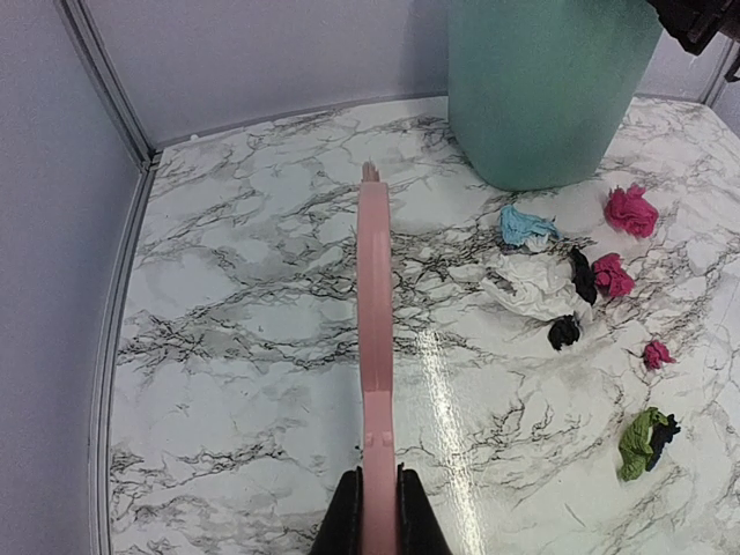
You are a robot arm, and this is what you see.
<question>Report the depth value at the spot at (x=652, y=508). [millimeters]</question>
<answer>247</answer>
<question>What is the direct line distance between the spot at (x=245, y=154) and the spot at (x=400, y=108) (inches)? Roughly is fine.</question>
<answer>9</answer>
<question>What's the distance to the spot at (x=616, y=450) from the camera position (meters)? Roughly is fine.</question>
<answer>0.28</answer>
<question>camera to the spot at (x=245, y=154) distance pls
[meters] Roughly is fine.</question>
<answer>0.51</answer>
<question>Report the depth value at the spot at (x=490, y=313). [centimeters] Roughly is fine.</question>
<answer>36</answer>
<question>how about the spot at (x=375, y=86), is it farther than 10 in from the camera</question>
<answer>Yep.</answer>
